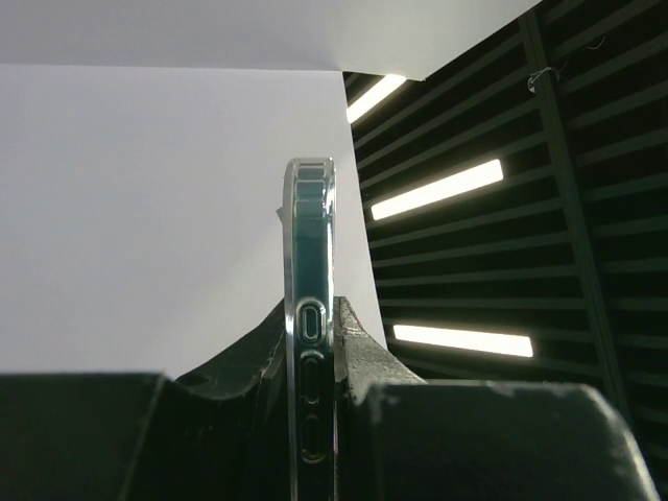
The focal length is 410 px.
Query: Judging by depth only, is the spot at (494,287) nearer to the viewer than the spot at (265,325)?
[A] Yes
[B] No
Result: B
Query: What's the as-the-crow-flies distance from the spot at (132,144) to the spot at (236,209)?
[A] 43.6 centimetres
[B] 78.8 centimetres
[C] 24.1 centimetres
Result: C
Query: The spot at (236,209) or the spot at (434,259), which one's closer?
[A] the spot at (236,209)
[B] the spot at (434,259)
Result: A
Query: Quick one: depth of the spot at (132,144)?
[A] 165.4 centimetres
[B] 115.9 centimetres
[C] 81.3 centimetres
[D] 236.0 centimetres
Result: C
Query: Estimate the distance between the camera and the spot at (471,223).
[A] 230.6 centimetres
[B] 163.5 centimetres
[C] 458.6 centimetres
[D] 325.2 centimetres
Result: A
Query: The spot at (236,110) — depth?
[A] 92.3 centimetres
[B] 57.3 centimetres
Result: A
